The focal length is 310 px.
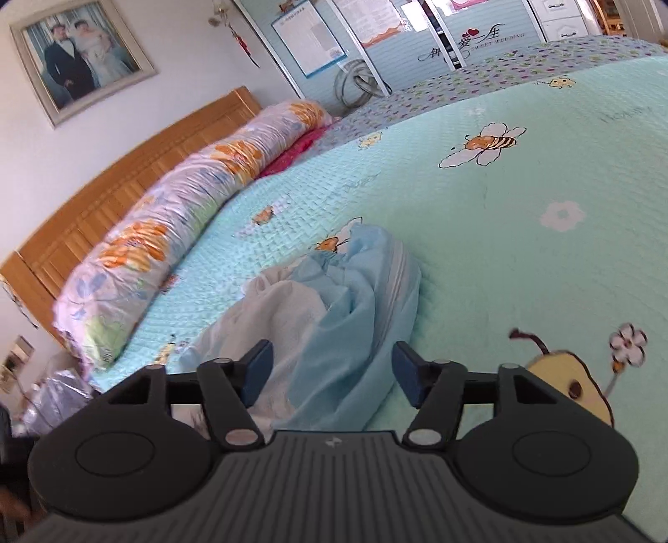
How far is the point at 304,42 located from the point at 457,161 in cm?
233.0

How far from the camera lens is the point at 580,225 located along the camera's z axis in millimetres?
226

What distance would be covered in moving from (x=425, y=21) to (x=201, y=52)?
1584 mm

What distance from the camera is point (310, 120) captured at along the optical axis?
142.4 centimetres

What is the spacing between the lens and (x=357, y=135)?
101.4 cm

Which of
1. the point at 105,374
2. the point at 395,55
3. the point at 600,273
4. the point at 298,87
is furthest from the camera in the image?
the point at 298,87

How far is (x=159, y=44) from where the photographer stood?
52.25 inches

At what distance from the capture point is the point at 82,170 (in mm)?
1032

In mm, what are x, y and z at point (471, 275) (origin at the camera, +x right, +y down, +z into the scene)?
(125, 2, 270)

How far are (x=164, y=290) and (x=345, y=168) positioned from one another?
0.591 m

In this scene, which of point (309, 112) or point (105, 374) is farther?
point (309, 112)

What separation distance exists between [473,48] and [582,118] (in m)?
1.942

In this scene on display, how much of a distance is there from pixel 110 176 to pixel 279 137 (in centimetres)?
77.7

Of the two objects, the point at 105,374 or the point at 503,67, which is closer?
the point at 105,374

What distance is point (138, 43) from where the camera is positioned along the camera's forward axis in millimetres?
1205

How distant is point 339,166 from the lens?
2.582ft

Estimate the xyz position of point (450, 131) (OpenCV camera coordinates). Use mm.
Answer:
(245, -304, 590)

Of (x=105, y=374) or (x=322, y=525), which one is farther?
(x=105, y=374)

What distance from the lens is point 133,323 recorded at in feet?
2.202

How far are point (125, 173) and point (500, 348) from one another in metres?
1.465

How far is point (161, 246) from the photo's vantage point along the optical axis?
0.780m

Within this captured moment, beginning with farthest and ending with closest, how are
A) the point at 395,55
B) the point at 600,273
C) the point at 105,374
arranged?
the point at 395,55 > the point at 105,374 > the point at 600,273

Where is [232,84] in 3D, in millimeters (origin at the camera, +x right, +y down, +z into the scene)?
(-718, -1312, 1798)
